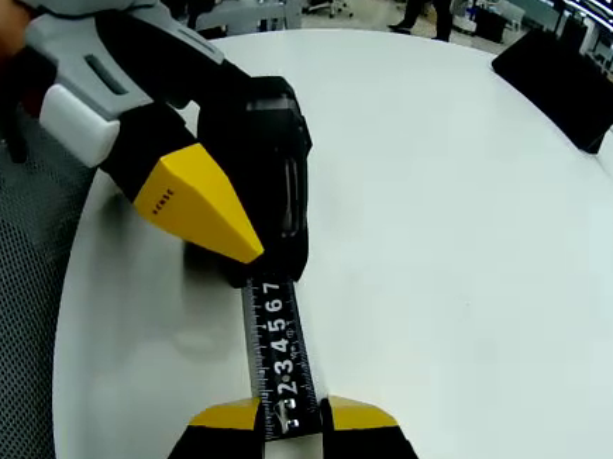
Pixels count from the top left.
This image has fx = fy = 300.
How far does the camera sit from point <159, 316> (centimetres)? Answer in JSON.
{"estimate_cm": 13.9}

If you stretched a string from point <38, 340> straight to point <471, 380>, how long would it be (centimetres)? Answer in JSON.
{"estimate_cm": 26.1}

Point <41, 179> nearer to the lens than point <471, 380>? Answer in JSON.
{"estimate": false}

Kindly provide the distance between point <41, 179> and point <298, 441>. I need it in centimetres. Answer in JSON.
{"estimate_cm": 24.6}

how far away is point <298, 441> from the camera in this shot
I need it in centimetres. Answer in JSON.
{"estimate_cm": 10.7}

